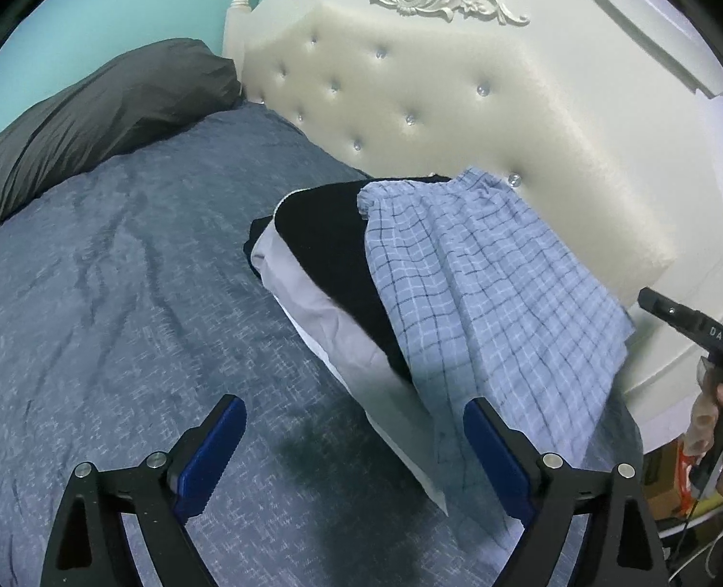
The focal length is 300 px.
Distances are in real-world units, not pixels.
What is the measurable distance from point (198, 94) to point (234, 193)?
0.384 meters

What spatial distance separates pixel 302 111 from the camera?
1.885ft

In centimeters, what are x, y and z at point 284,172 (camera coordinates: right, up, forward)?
(-14.1, 22.6, 50.4)

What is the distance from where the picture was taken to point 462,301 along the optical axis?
16.7cm

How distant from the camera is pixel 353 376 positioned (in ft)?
0.670

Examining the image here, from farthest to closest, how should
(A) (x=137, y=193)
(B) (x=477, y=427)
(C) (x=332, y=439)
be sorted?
(A) (x=137, y=193), (C) (x=332, y=439), (B) (x=477, y=427)

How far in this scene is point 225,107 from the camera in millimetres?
619

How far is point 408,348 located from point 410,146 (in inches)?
15.93

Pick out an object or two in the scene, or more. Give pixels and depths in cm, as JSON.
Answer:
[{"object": "cream tufted headboard", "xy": [449, 106], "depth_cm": 36.0}]

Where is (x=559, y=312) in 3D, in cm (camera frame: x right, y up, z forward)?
(13.9, -1.1, 17.3)

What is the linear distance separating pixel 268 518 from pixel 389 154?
0.540m

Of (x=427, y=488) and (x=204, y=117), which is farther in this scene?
(x=204, y=117)

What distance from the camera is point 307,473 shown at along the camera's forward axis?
0.217 metres

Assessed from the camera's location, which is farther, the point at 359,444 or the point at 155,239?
the point at 155,239

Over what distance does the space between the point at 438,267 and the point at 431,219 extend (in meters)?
0.047

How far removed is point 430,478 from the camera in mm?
179

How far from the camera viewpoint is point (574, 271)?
0.213m

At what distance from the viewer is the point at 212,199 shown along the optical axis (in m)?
0.429
